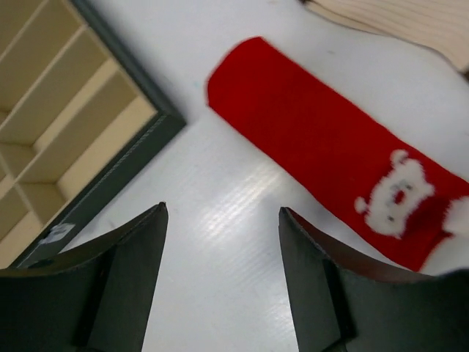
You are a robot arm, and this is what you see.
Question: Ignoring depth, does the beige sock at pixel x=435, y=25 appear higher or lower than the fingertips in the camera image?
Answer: Higher

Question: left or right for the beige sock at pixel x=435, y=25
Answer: right

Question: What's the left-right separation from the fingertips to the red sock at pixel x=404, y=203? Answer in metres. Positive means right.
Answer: +0.139

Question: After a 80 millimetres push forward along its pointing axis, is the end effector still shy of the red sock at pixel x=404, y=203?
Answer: Nope

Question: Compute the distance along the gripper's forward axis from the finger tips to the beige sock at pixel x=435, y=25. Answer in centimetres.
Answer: 15.8

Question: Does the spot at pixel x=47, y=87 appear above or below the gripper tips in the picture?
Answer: Above

